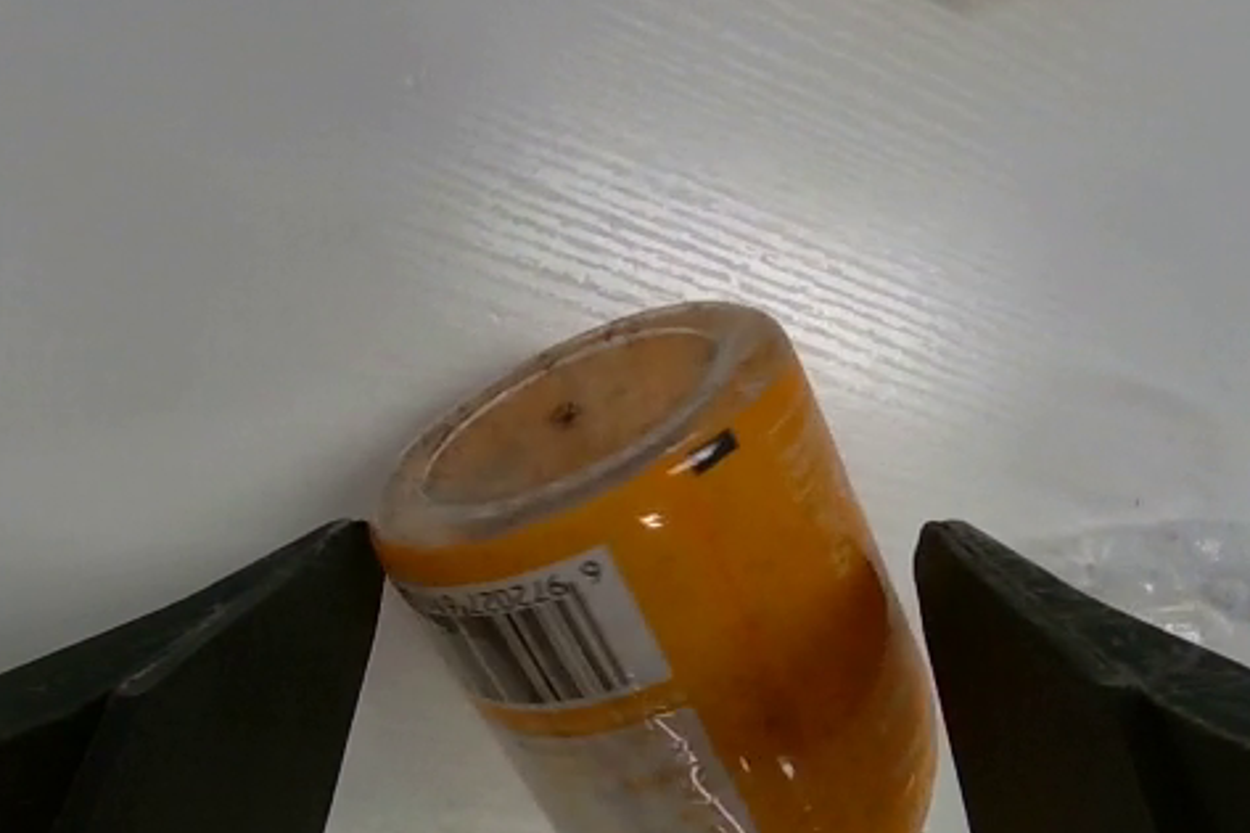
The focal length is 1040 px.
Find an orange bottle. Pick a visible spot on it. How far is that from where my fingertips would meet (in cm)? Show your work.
Where the fingertips would meet: at (643, 540), depth ≈ 14.9 cm
Orange bottle: at (632, 551), depth ≈ 11.5 cm
Ahead = object depth − fingertip depth = 11.5 − 14.9 = -3.4 cm
Right of the fingertips ≈ 0.0 cm
Down from the fingertips ≈ -0.3 cm
Distance = √(ahead² + right² + down²) = √((-3.4)² + 0.0² + (-0.3)²) = 3.4 cm
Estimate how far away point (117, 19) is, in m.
0.160
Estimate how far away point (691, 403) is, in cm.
12.6
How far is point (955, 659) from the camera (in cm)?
13.2
